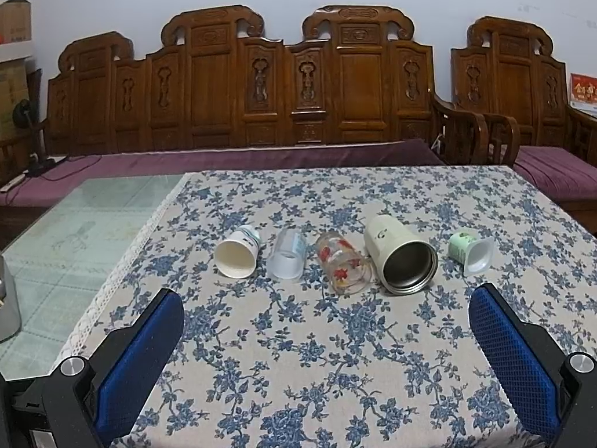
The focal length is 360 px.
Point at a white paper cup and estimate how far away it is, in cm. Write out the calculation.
Position in the image: (239, 253)
Endpoints: (215, 246), (259, 256)
Apparent size = √((259 - 215)² + (256 - 246)²) = 45 px
Physical size ≈ 7.3 cm
Distance from the camera = focal length × physical size / apparent size = 360 × 7.3 / 45 = 58.4 cm
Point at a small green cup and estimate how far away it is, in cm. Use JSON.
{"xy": [472, 252], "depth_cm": 54.7}
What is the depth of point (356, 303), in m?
0.506
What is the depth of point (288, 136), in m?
1.636
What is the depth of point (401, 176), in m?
0.963
